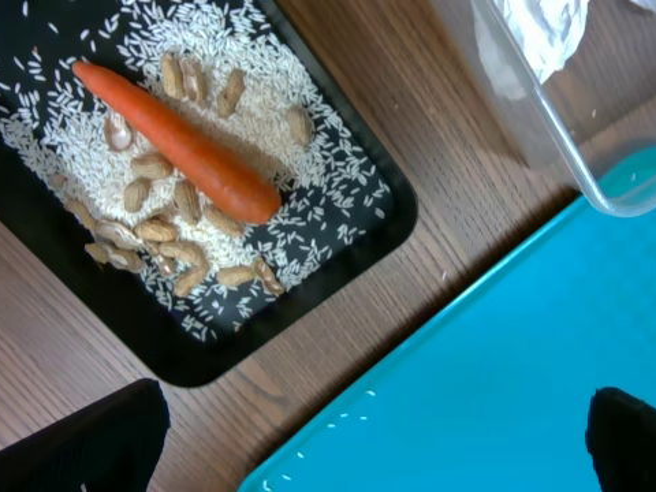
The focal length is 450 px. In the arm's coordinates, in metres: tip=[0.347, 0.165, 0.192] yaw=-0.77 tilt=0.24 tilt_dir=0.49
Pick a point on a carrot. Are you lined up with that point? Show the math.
Carrot: at (217, 171)
Going straight down, the gripper lands at: (354, 230)
Offset right in the image ≈ -0.076 m
Offset up in the image ≈ 0.039 m
Image right, in the arm's axes = (cos(yaw), sin(yaw)) = (cos(-0.77), sin(-0.77)) = (0.718, -0.696)
Image up, in the arm's axes = (-sin(yaw), cos(yaw)) = (0.696, 0.718)
Move = offset right × image right + offset up × image up = -0.076 × (0.718, -0.696) + 0.039 × (0.696, 0.718) = (-0.027, 0.081) m
Target = tip + move = (0.347, 0.165) + (-0.027, 0.081) = (0.320, 0.246) m
Distance to move = √((-0.027)² + 0.081²) = 0.085 m
Lined up (within 0.02 m)? 0.085 ≥ 0.02, so no
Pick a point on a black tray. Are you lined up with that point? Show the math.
Black tray: at (187, 361)
Going straight down, the gripper lands at: (354, 230)
Offset right in the image ≈ -0.107 m
Offset up in the image ≈ -0.083 m
Image right, in the arm's axes = (cos(yaw), sin(yaw)) = (cos(-0.77), sin(-0.77)) = (0.718, -0.696)
Image up, in the arm's axes = (-sin(yaw), cos(yaw)) = (0.696, 0.718)
Move = offset right × image right + offset up × image up = -0.107 × (0.718, -0.696) + (-0.083) × (0.696, 0.718) = (-0.135, 0.015) m
Target = tip + move = (0.347, 0.165) + (-0.135, 0.015) = (0.212, 0.180) m
Distance to move = √((-0.135)² + 0.015²) = 0.136 m
Lined up (within 0.02 m)? 0.136 ≥ 0.02, so no
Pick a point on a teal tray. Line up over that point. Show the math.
Teal tray: at (648, 305)
Going straight down, the gripper lands at: (354, 230)
Offset right in the image ≈ 0.207 m
Offset up in the image ≈ -0.053 m
Image right, in the arm's axes = (cos(yaw), sin(yaw)) = (cos(-0.77), sin(-0.77)) = (0.718, -0.696)
Image up, in the arm's axes = (-sin(yaw), cos(yaw)) = (0.696, 0.718)
Move = offset right × image right + offset up × image up = 0.207 × (0.718, -0.696) + (-0.053) × (0.696, 0.718) = (0.112, -0.182) m
Target = tip + move = (0.347, 0.165) + (0.112, -0.182) = (0.459, -0.017) m
Distance to move = √(0.112² + (-0.182)²) = 0.214 m
Already lined up (within 0.02 m)? 0.214 ≥ 0.02, so no
